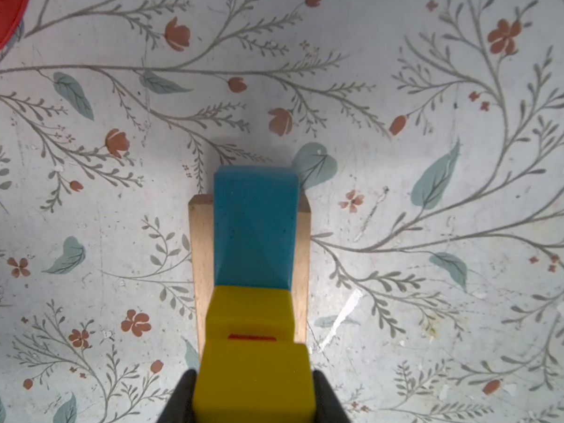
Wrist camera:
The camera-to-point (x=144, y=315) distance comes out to 17.1 cm.
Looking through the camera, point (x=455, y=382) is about 19.0 cm away.
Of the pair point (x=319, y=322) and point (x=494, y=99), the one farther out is point (x=319, y=322).
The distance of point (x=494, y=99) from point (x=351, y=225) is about 7.9 cm.
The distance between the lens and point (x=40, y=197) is 14.9 cm.
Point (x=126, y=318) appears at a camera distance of 17.1 cm.
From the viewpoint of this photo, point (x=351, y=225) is 16.0 cm away.
